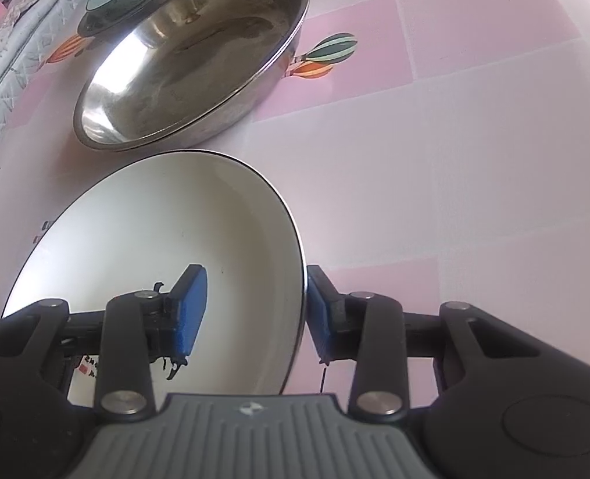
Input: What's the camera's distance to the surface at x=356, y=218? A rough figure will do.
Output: Approximately 0.19 m
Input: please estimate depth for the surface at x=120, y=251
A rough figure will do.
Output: Approximately 0.19 m
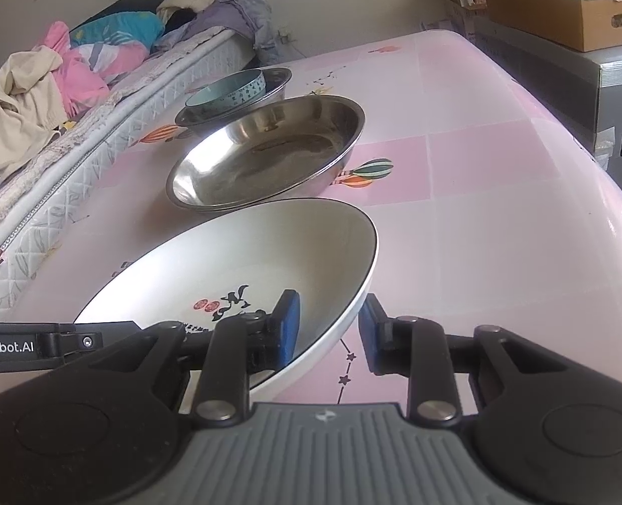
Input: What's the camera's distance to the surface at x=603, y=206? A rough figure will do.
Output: Approximately 0.20 m
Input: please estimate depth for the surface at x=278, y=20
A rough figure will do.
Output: Approximately 1.73 m
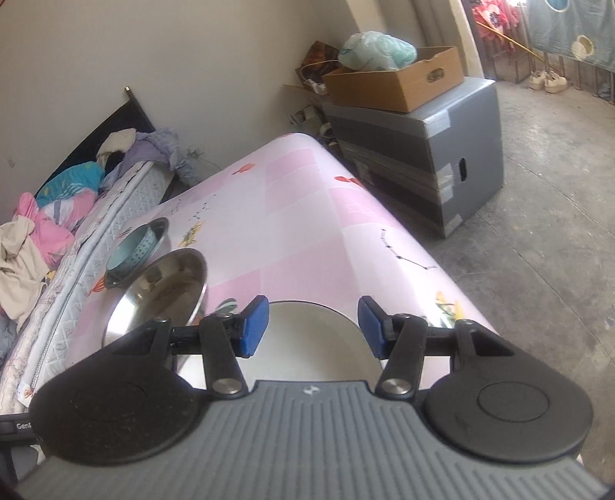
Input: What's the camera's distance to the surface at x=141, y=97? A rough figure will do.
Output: Approximately 1.56 m
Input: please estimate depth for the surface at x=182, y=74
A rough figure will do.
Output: Approximately 1.54 m
